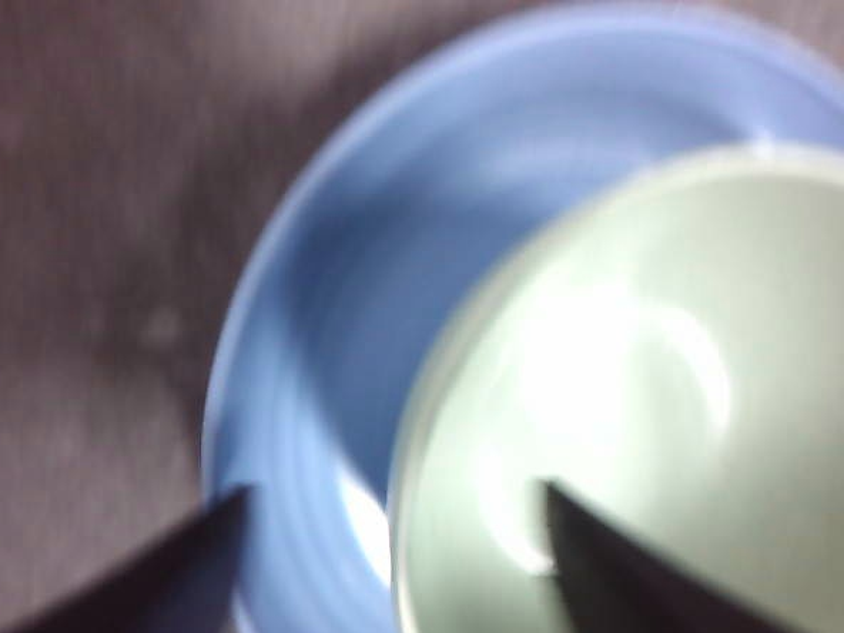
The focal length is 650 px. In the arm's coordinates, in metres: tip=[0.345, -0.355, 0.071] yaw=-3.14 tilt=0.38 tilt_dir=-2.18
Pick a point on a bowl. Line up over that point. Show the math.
Bowl: at (645, 429)
Spot straight below the gripper: (403, 498)
Gap right in the image ≈ 0.077 m
Gap up in the image ≈ 0.003 m
Image right, in the arm's axes = (cos(yaw), sin(yaw)) = (cos(-3.14), sin(-3.14)) = (-1.000, -0.002)
Image up, in the arm's axes = (-sin(yaw), cos(yaw)) = (0.002, -1.000)
Move = gap right * image right + gap up * image up = 0.077 * (-1.000, -0.002) + 0.003 * (0.002, -1.000) = (-0.077, -0.003) m
Target = tip + move = (0.345, -0.355) + (-0.077, -0.003) = (0.268, -0.358) m
Distance to move = sqrt((-0.077)^2 + (-0.003)^2) = 0.077 m
Lined up before moving (within 0.02 m)? 0.077 >= 0.02, so no
